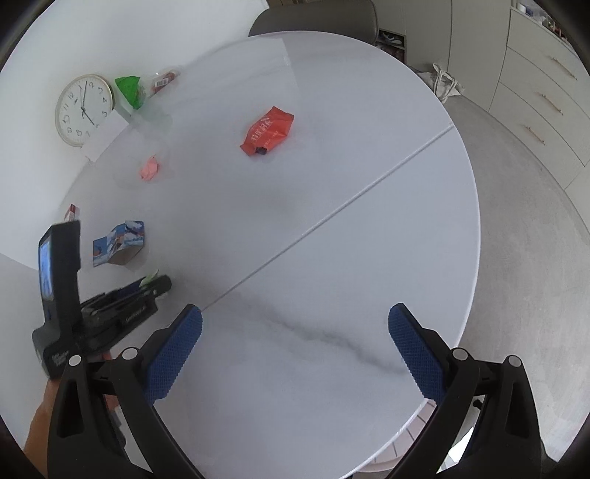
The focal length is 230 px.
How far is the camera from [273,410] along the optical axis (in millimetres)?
166

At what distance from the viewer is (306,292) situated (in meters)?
0.198

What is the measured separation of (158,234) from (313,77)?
1.158 ft

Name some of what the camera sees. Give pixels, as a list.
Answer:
- white bin [405,442]

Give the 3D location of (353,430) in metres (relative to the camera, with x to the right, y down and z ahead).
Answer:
(0.051, 0.163, 0.142)

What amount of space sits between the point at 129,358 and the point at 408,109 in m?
0.360

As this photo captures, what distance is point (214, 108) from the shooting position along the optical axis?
1.177ft

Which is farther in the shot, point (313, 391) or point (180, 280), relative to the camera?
point (180, 280)

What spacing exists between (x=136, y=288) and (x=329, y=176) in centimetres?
25.4

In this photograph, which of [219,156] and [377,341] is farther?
[219,156]

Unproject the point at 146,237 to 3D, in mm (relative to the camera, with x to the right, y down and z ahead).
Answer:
(-217, -7, 283)

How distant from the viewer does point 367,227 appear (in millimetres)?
204

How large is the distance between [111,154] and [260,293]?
0.652 m

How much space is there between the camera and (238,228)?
9.51 inches

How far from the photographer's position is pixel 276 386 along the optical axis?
0.174 m

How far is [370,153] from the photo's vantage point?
231 mm

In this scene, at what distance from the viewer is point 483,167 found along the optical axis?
0.898 metres
